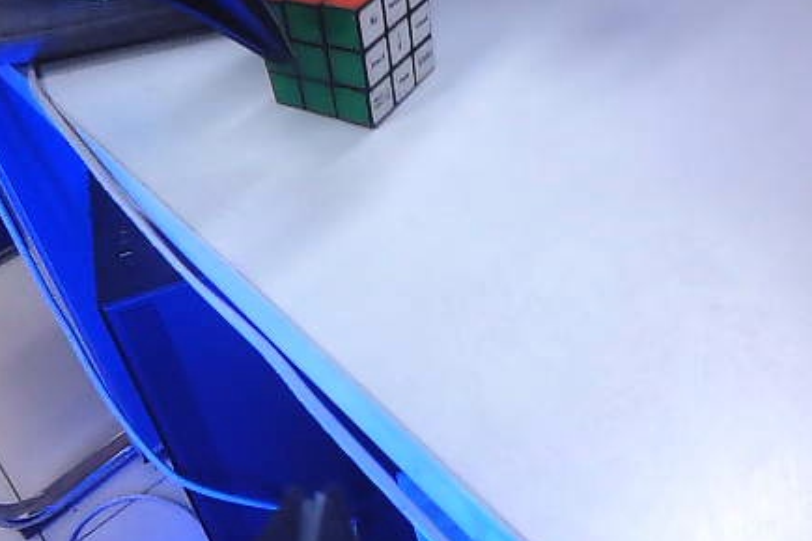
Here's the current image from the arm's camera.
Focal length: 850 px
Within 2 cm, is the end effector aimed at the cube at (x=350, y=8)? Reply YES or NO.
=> NO
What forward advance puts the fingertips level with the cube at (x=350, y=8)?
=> Approx. 26.9 cm
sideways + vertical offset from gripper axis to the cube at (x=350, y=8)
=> Left: 1.4 cm / down: 4.1 cm
